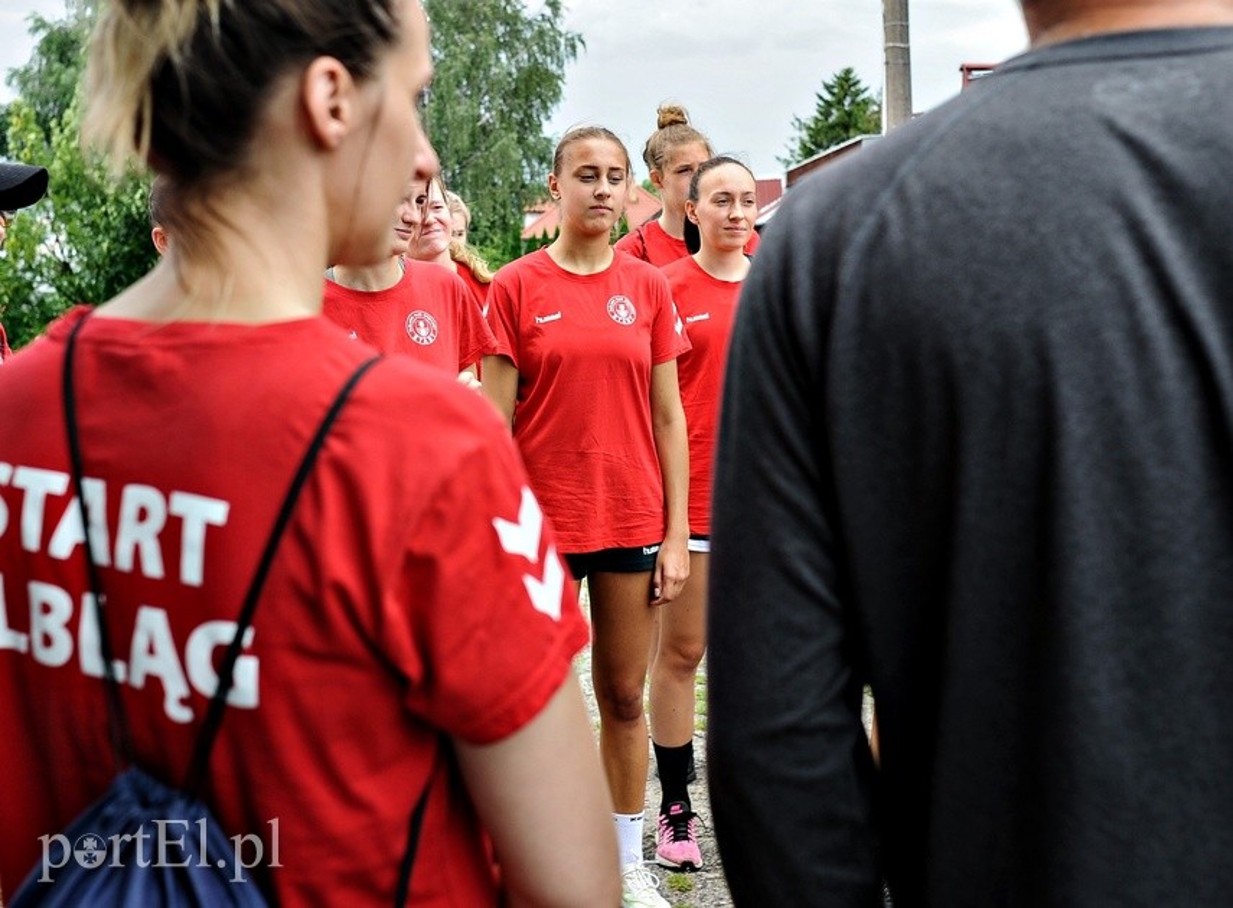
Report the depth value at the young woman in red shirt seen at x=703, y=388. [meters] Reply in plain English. Looks like 4.93 m.
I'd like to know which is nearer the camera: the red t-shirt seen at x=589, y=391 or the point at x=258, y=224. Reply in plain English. The point at x=258, y=224, by the look of it.
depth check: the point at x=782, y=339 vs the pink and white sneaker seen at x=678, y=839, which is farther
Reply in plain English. The pink and white sneaker seen at x=678, y=839 lies farther out.
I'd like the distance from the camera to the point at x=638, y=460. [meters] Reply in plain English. Approximately 4.49 m.
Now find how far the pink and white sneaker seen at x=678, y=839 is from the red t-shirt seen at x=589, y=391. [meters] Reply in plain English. Somewhere around 1.06 m.
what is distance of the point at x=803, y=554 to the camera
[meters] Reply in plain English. Maybe 2.50 m.
